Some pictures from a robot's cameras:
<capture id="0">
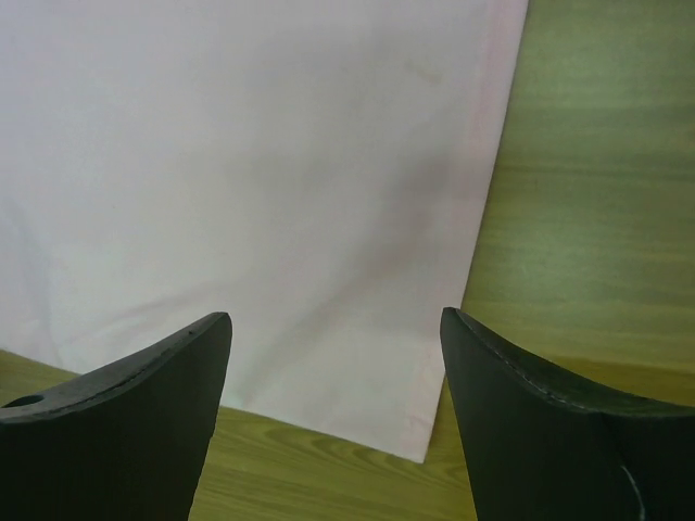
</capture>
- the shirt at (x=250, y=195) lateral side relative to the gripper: left
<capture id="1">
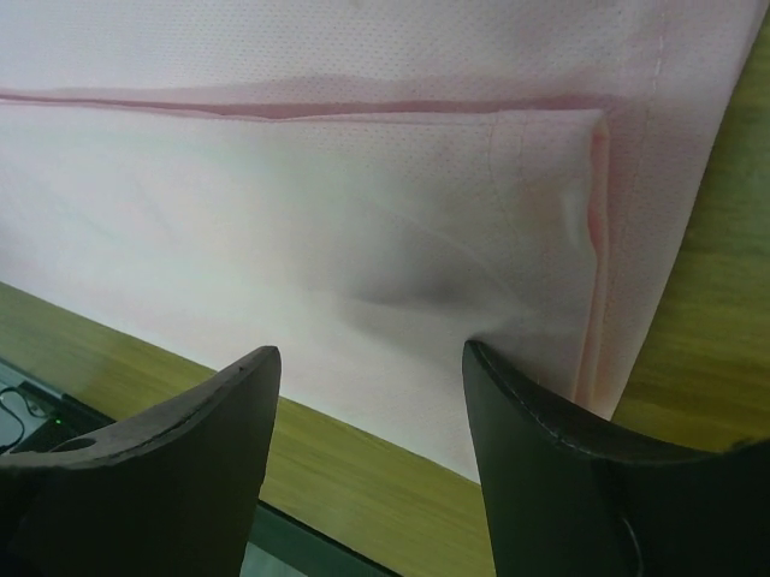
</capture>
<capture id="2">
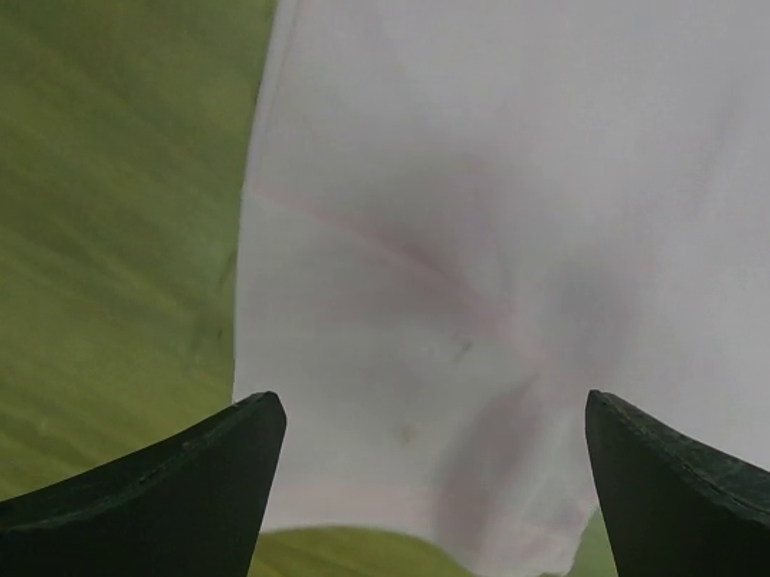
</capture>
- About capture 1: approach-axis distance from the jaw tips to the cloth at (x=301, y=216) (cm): 2.8
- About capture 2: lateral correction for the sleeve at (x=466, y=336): right
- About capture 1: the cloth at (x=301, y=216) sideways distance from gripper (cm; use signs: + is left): 2.0
